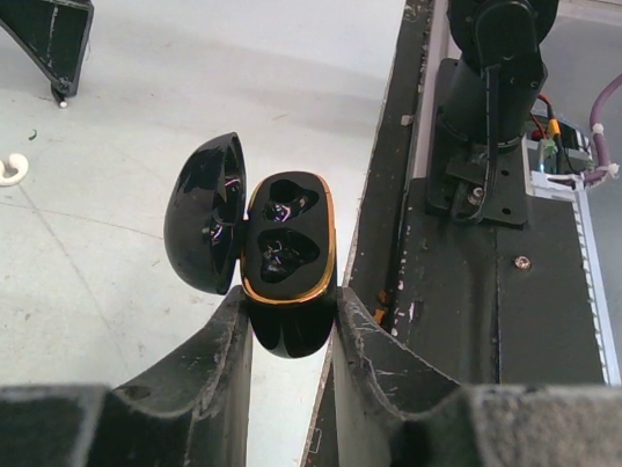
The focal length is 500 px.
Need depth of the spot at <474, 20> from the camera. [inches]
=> Around 11.7 in.
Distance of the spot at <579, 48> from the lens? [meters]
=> Close to 0.519 m.
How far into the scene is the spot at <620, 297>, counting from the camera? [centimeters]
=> Its depth is about 31.3 cm.
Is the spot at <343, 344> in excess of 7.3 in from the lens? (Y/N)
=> N.
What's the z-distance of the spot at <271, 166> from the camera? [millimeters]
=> Estimated at 368 mm.
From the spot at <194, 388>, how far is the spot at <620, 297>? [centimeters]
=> The distance is about 31.9 cm.
